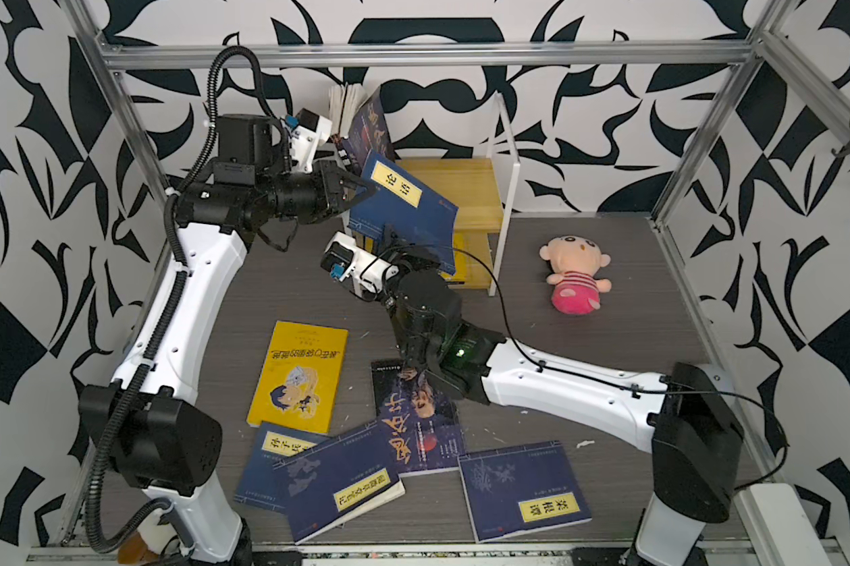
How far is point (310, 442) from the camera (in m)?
0.874
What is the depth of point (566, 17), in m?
0.925
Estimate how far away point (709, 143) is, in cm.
110.6
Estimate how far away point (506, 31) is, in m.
0.948
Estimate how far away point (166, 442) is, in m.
0.447
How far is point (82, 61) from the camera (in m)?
0.940
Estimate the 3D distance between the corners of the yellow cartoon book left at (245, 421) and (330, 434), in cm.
15.2
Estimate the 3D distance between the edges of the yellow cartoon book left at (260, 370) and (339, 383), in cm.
15.0
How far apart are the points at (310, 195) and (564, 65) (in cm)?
64.0
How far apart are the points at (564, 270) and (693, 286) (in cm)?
34.6
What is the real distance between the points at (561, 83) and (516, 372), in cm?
71.2
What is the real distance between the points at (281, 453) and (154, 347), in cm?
46.8
